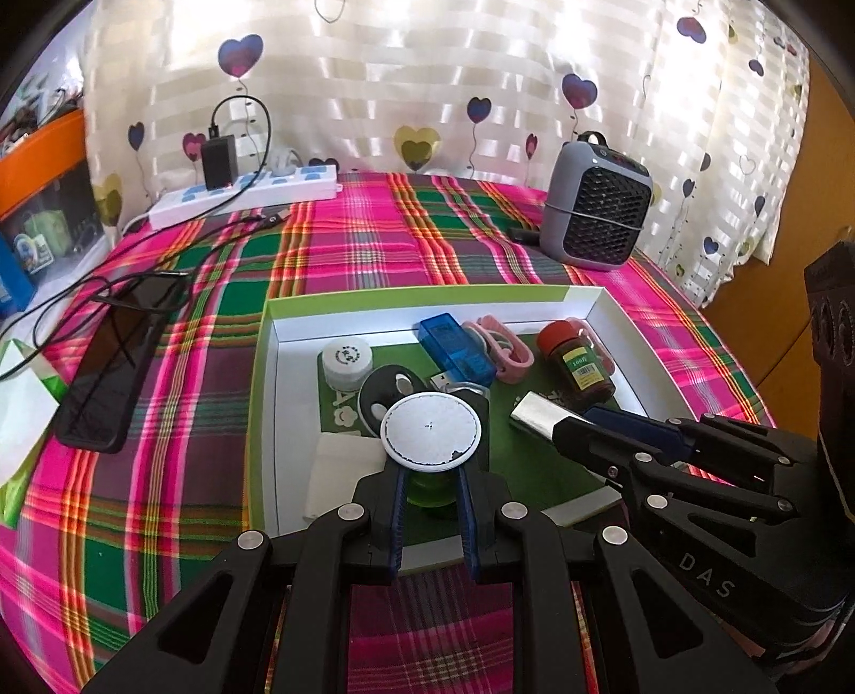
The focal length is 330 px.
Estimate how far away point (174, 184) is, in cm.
34.1
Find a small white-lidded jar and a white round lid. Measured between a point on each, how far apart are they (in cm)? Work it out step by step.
Small white-lidded jar: at (348, 361), depth ~ 16.7 cm
White round lid: at (430, 430), depth ~ 10.8 cm
Difference in the image plane ~ 4.8 cm
Depth difference = 16.7 - 10.8 = 5.9 cm
Total distance = sqrt(difference in the image plane**2 + depth difference**2) = sqrt(4.8**2 + 5.9**2) = 7.6 cm
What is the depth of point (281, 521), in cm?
12.6
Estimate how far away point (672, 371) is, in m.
0.231
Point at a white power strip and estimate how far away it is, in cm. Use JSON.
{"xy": [246, 195], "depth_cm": 31.0}
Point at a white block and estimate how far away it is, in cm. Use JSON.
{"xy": [342, 470], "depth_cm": 12.7}
